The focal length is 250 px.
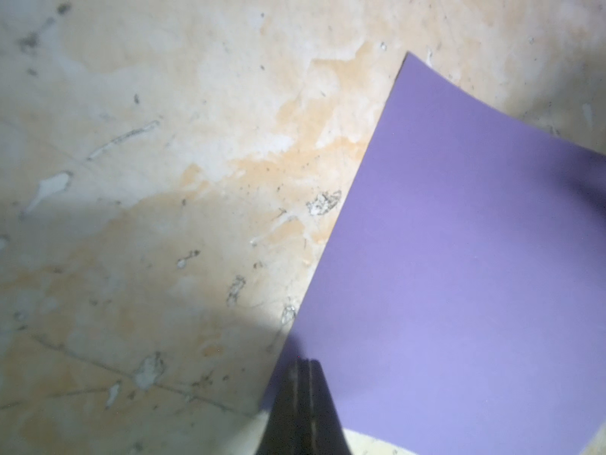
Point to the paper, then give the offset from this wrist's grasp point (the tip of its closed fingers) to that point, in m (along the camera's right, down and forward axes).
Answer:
(486, 276), offset (0.087, -0.029, 0.026)

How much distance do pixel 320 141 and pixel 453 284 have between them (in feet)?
0.283

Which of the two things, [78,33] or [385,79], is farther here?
[385,79]

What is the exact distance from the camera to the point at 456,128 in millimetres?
118

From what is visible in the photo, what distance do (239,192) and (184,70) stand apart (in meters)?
0.038

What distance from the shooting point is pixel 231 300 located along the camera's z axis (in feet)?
0.291

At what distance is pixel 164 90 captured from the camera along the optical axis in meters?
0.078

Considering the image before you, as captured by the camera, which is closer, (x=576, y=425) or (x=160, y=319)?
(x=160, y=319)

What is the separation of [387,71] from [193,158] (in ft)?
0.278

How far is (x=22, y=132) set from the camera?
6.7cm

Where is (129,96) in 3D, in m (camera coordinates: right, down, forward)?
(-0.050, -0.036, 0.075)

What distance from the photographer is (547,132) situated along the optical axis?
0.149m

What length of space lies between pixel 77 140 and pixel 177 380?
0.243 feet

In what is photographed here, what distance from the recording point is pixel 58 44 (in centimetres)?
6.9

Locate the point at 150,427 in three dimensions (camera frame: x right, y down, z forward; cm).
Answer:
(-4.9, 6.0, 8.2)

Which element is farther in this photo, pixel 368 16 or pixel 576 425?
pixel 576 425

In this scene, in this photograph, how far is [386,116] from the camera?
106 mm

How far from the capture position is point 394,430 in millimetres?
112
